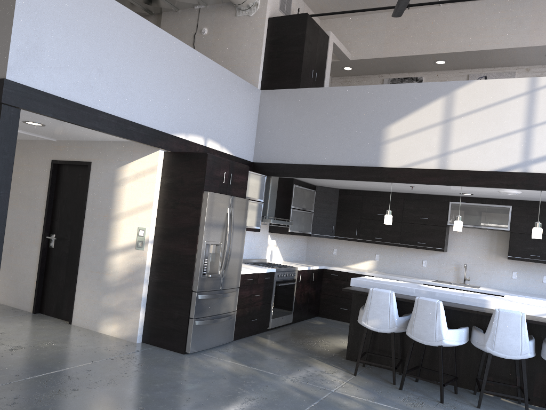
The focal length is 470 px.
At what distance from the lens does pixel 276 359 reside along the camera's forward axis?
17.4 feet

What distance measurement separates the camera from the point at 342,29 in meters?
8.67

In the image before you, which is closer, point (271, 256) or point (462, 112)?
point (462, 112)

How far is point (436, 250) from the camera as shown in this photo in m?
7.67

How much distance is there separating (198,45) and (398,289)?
5070 mm

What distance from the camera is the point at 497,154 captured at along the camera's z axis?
5529 millimetres

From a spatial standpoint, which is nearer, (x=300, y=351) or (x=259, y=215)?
(x=300, y=351)

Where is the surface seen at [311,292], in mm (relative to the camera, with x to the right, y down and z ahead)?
(630, 1321, 7817)

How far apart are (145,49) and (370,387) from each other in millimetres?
4182

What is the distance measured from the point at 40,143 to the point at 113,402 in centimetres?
414

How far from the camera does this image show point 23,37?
3850 mm

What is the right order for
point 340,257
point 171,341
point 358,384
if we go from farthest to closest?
point 340,257, point 171,341, point 358,384

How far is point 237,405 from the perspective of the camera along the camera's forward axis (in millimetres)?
3812

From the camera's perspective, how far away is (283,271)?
6862 mm

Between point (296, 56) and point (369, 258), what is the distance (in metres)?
3.75

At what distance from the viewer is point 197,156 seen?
17.1ft

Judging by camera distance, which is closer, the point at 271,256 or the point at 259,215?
the point at 259,215

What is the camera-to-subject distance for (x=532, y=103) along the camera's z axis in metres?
5.40

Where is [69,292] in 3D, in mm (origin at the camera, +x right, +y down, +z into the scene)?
(-2577, 1016, 5975)

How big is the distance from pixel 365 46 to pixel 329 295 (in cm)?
443

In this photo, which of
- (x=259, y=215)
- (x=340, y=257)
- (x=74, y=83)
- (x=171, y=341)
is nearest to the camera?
(x=74, y=83)

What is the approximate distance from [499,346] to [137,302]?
12.3 feet

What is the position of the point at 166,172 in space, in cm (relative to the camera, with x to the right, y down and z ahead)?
(-121, -45, 539)
